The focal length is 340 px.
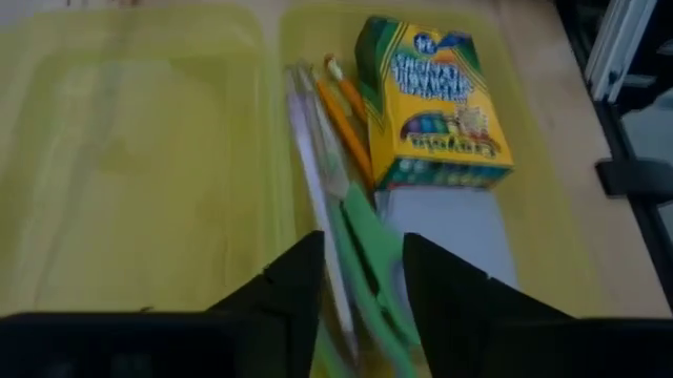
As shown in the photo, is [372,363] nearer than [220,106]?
Yes

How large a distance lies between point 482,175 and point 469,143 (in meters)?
0.019

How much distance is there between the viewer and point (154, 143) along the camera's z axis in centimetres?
18.3

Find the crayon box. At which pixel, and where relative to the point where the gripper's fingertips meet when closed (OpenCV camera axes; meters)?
(436,100), offset (0.044, -0.070, 0.079)

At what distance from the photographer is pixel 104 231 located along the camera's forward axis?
161 millimetres

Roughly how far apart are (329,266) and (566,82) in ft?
0.802

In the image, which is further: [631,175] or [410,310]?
[631,175]

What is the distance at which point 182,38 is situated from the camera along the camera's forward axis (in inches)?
8.34

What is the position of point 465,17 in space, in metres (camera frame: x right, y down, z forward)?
(0.098, -0.136, 0.261)

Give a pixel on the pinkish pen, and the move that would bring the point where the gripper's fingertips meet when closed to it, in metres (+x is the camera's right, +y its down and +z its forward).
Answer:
(307, 148), offset (-0.026, -0.042, 0.067)

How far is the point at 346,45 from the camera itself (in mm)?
225

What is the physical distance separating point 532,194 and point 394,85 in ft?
0.352

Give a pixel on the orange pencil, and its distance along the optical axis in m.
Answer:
(343, 123), 0.192 m

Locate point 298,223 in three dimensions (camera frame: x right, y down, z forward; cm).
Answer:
(-2.1, 1.6, 17.4)

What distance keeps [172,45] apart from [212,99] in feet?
0.155

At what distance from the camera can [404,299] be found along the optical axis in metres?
0.149

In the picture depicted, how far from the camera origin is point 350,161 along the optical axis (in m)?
0.188

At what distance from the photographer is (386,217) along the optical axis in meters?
0.170

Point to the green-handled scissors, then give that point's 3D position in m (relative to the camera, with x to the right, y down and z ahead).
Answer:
[368,252], at (0.014, 0.028, 0.159)

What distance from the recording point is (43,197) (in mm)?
162

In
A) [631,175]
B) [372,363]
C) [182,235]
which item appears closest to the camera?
[372,363]
